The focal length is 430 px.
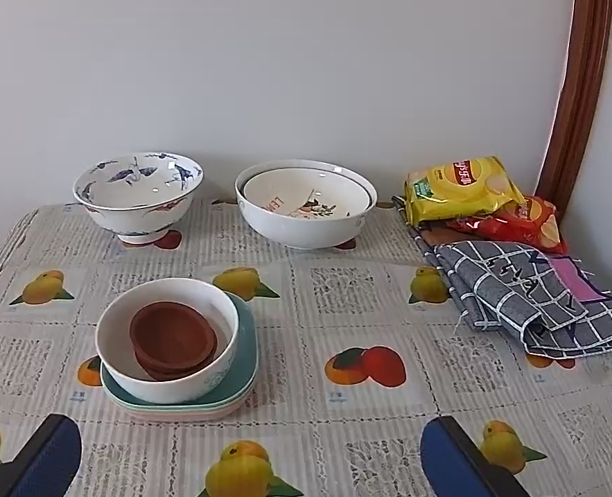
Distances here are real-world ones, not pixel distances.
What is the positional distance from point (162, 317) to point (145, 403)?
0.079m

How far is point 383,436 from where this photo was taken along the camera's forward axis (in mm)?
352

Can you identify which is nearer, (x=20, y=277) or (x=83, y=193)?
(x=20, y=277)

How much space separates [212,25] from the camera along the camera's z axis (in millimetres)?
559

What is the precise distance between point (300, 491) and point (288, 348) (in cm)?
15.8

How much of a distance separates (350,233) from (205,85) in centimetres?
31.2

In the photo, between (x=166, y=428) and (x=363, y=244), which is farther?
(x=363, y=244)

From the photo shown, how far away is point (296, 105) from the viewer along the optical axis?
25.46 inches

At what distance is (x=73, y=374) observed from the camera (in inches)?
14.20

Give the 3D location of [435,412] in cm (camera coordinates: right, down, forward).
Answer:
(12.8, 15.3, 37.6)

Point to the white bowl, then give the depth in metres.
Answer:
(175, 388), 0.296 metres

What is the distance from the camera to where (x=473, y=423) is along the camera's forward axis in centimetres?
37.0

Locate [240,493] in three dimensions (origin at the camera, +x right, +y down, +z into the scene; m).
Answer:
(-0.047, 0.189, 0.290)

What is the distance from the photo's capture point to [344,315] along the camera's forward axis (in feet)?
1.568

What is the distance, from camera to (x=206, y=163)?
26.22 inches

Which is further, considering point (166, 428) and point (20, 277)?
point (20, 277)

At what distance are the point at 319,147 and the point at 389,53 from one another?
0.196 meters

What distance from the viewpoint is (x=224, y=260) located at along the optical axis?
54.2cm
